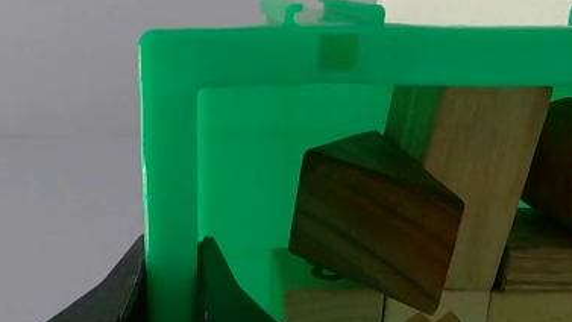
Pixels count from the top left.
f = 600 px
open gripper how much for the dark brown block near column 377, row 220?

A grasp on the dark brown block near column 377, row 220 requires a jaw opening of about 4 centimetres.

What distance is the dark brown block near column 377, row 220 from the camera at?

The distance from the camera to the dark brown block near column 377, row 220 is 16 centimetres.

